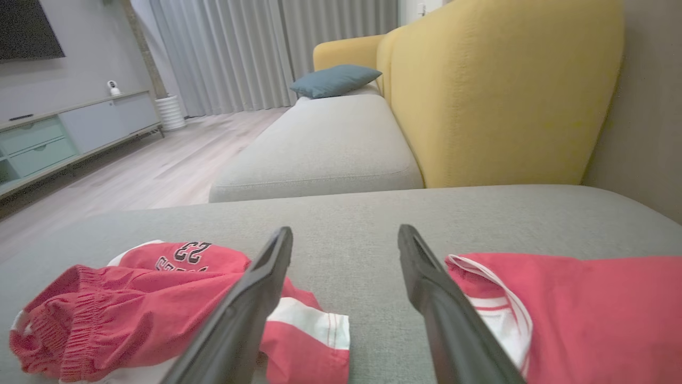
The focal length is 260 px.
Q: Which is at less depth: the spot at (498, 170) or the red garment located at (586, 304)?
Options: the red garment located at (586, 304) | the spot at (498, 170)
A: the red garment located at (586, 304)
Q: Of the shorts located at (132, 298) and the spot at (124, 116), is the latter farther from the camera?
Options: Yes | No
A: Yes
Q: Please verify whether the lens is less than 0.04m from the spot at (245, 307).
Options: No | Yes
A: No
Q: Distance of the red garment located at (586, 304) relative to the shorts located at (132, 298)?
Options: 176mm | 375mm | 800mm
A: 375mm
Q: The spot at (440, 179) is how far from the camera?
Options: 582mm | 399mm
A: 582mm
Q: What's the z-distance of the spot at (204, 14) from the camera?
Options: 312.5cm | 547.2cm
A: 312.5cm
